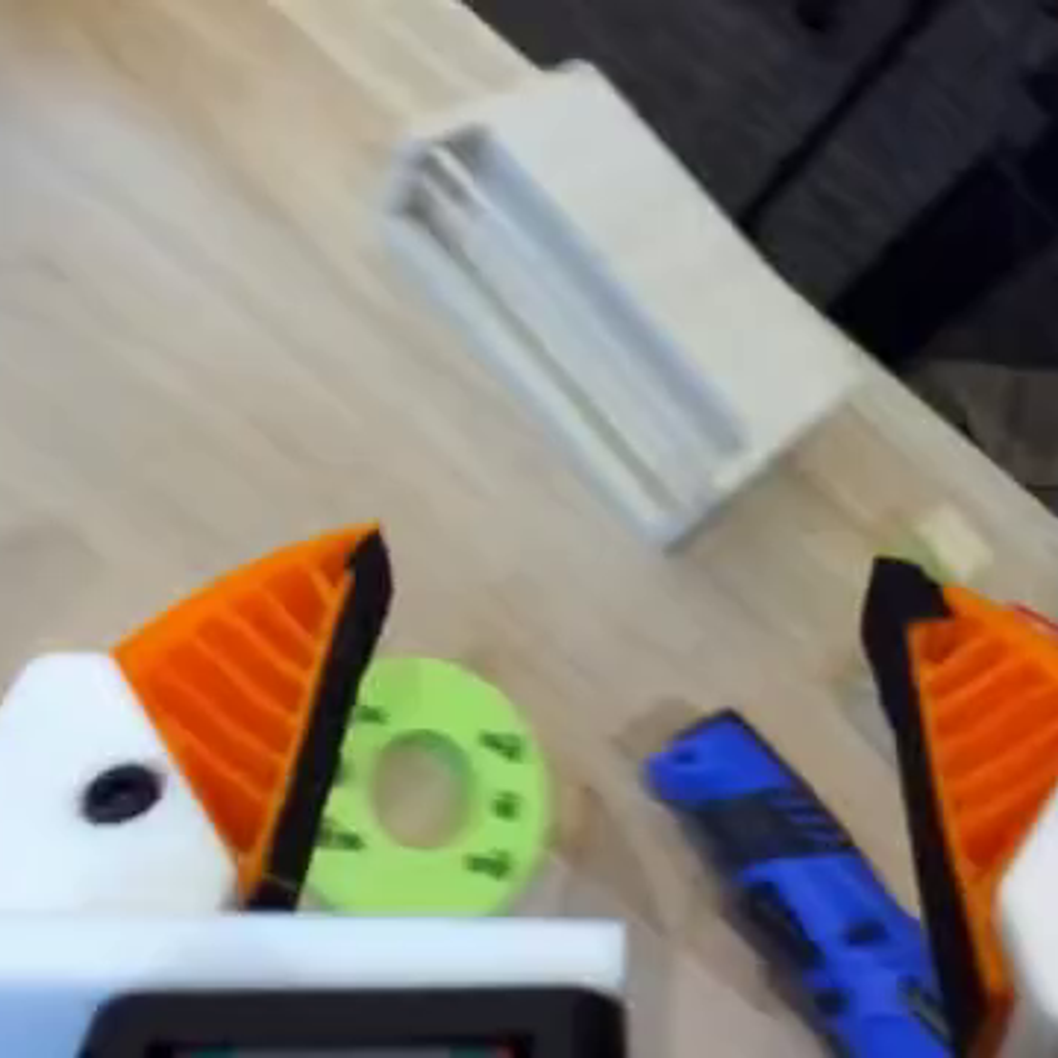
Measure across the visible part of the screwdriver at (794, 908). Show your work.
Actual size ≈ 5.0 cm
Opposite edges: (751, 937), (866, 860)
Size in pixels = √((866 − 751)² + (937 − 860)²) = 138 px
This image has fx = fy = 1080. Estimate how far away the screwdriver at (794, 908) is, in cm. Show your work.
Depth = focal length × actual size ÷ size in pixels = 1080 × 5.0 ÷ 138 = 39.1 cm
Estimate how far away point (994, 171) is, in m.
1.37
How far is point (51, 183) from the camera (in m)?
0.40
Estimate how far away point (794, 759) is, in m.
0.43
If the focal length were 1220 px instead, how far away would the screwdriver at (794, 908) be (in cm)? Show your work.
Depth = focal length × actual size ÷ size in pixels = 1220 × 5.0 ÷ 138 = 44.2 cm
